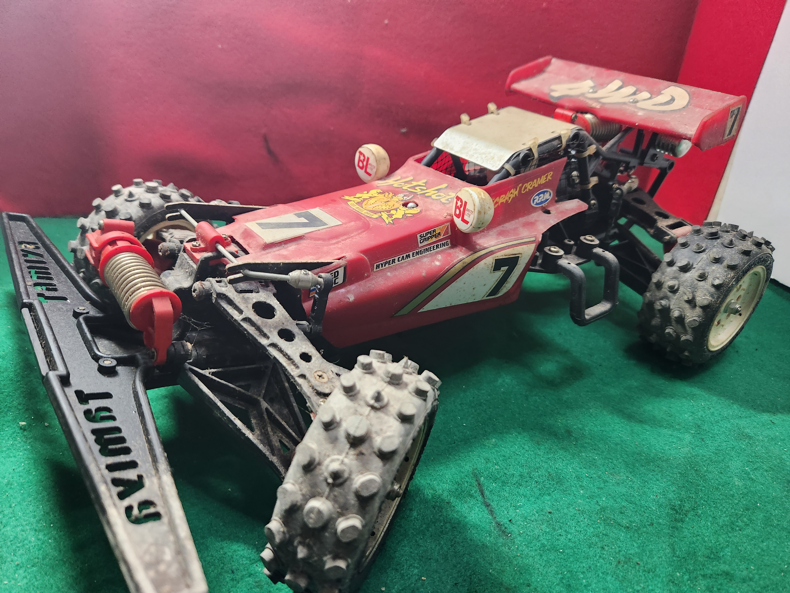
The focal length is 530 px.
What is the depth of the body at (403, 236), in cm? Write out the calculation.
Edges: (258, 261), (561, 160)
Actual span: about 16.6 cm
Apparent span = sqrt((561 - 258)^2 + (261 - 160)^2) = 319 px
Distance = focal length * actual span / apparent span = 530 * 16.6 / 319 = 27.6 cm
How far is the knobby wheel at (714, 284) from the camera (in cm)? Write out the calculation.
Edges: (743, 230), (667, 354)
Actual span: about 8.9 cm
Apparent span = sqrt((743 - 667)^2 + (354 - 230)^2) = 145 px
Distance = focal length * actual span / apparent span = 530 * 8.9 / 145 = 32.5 cm
